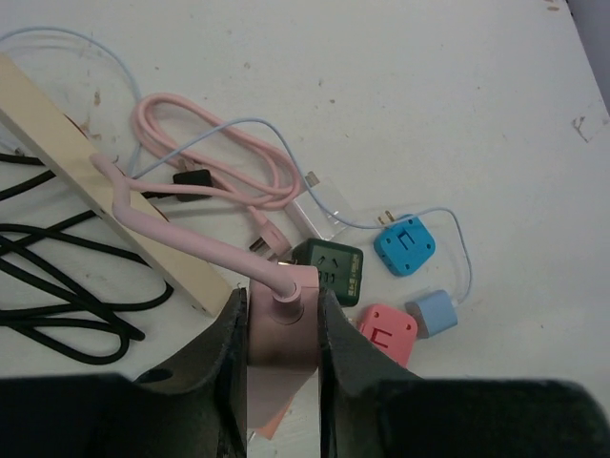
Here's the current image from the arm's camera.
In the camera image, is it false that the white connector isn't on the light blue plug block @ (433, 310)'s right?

No.

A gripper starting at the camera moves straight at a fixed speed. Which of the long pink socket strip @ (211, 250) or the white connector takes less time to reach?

The long pink socket strip.

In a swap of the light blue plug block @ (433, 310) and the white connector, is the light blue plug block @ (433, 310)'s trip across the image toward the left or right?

Left.

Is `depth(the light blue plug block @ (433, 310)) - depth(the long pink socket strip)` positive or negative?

Positive.

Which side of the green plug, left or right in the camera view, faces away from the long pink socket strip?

Right.

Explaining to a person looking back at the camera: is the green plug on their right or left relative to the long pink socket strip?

Left.

